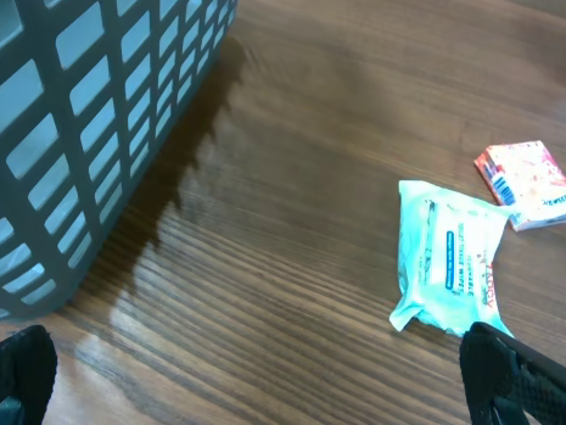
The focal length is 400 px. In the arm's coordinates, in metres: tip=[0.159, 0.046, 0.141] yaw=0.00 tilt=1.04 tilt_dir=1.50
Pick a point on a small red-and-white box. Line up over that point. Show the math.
Small red-and-white box: at (531, 185)
Spot straight below the gripper: (223, 414)
Offset right in the image: about 0.238 m
Offset up in the image: about 0.165 m
Image right, in the arm's axes = (cos(yaw), sin(yaw)) = (cos(0.00), sin(0.00)) = (1.000, 0.000)
Image up, in the arm's axes = (-sin(yaw), cos(yaw)) = (0.000, 1.000)
Move = offset right * image right + offset up * image up = 0.238 * (1.000, 0.000) + 0.165 * (0.000, 1.000) = (0.238, 0.165) m
New position = tip + move = (0.159, 0.046) + (0.238, 0.165) = (0.397, 0.211) m
Length of the move = sqrt(0.238^2 + 0.165^2) = 0.290 m
Lined up already (within 0.02 m)? 0.290 >= 0.02, so no
